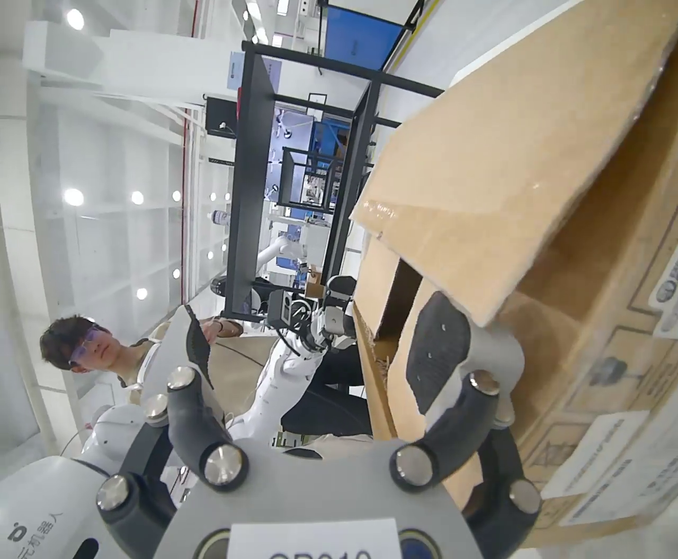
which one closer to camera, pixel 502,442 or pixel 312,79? pixel 502,442
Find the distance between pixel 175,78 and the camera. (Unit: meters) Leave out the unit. 2.94
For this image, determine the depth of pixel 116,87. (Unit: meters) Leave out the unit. 2.99
